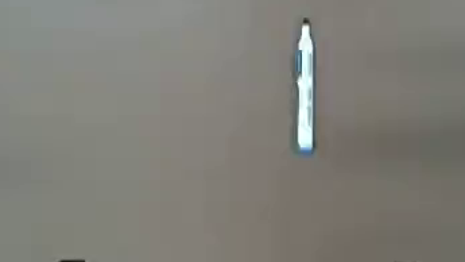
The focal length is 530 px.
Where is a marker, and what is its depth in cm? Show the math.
Location: (302, 93)
Endpoints: (304, 19), (304, 153)
Apparent size = 153 - 19 = 134 px
Real size: about 13.7 cm
Distance = focal length * real size / apparent size = 530 * 13.7 / 134 = 54.2 cm
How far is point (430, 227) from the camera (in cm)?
55.5
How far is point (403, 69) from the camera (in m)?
0.531
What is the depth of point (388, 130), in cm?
54.1
